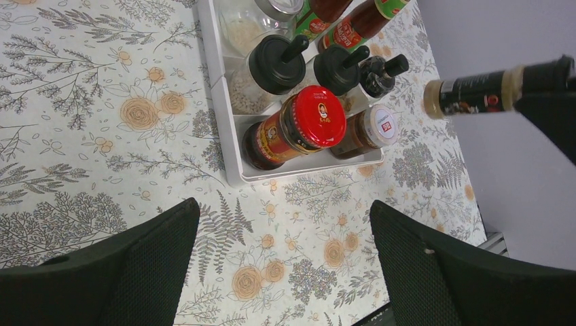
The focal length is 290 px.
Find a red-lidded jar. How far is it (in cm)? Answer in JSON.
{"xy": [305, 128], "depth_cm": 28.2}
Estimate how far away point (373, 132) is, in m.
0.401
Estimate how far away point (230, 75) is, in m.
0.383
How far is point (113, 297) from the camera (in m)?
0.074
